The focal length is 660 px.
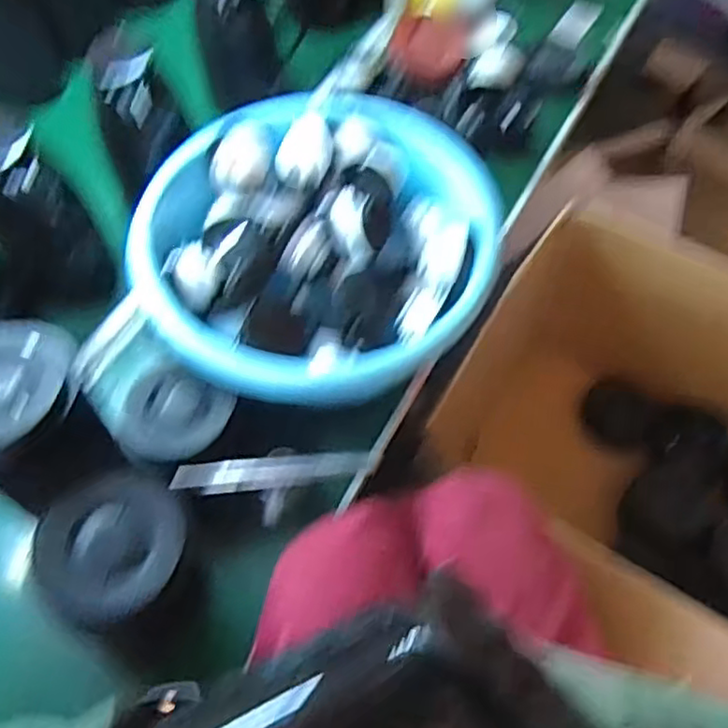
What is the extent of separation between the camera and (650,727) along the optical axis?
261 mm

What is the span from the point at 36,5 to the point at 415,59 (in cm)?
48.8

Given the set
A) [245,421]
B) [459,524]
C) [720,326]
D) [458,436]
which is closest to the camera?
[459,524]

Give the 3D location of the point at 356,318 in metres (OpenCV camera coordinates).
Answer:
(-0.008, -0.050, 0.727)

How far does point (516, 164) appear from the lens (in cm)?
90.4

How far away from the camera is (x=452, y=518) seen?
0.58 meters

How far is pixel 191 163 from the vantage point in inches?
27.85

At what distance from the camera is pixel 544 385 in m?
1.12

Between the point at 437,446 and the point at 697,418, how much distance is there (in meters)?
0.42

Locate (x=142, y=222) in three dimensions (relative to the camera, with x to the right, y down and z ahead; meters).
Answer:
(-0.227, -0.146, 0.673)

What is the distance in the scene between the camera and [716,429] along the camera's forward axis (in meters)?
1.04

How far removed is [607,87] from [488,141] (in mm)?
717

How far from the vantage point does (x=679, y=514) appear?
104.6 centimetres

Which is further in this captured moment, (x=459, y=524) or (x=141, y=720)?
(x=459, y=524)

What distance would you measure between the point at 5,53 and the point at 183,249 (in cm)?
39.0

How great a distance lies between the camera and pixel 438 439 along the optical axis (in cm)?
112.7

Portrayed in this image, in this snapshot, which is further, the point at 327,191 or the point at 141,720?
the point at 327,191

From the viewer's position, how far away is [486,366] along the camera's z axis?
1133 millimetres

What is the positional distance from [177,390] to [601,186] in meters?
1.01

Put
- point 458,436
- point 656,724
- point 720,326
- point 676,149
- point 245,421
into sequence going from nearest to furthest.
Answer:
point 656,724 → point 245,421 → point 720,326 → point 458,436 → point 676,149

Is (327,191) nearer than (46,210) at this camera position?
No

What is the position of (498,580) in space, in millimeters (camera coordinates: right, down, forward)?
(112, 181, 548)

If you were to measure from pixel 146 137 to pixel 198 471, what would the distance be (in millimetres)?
361
